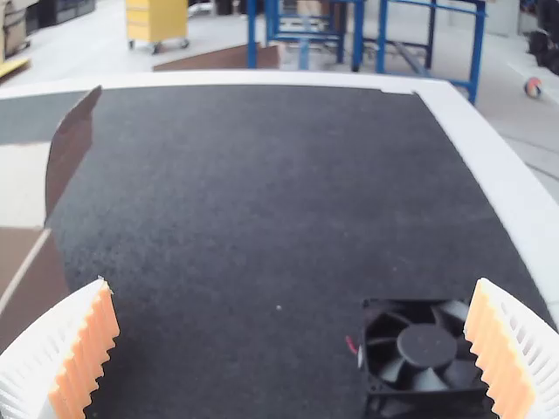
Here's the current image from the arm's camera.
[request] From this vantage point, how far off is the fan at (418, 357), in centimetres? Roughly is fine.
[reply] Approximately 30 centimetres.
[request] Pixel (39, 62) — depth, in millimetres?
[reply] Pixel (39, 62) sits about 4635 millimetres away.
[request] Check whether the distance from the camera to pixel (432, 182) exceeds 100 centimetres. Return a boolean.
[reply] False
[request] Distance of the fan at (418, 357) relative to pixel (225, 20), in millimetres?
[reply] That's roughly 6459 millimetres.
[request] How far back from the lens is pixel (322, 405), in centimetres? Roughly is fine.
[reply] 30 centimetres.
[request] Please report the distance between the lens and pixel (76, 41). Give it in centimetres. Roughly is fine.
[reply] It's 527 centimetres away.
